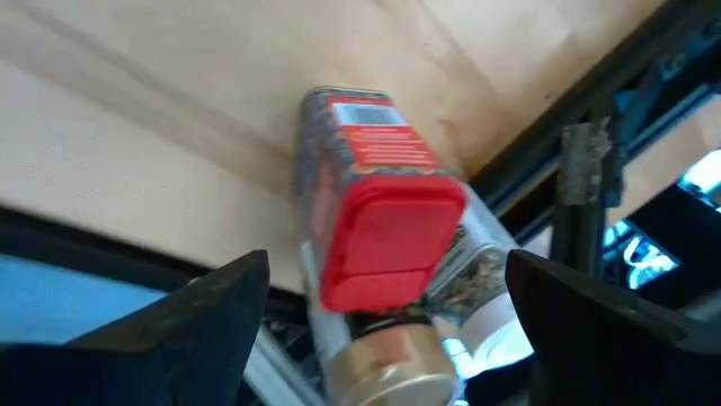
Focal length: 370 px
What's the distance from the claw tips to the white lid, in cm? Just the number.
Answer: 7
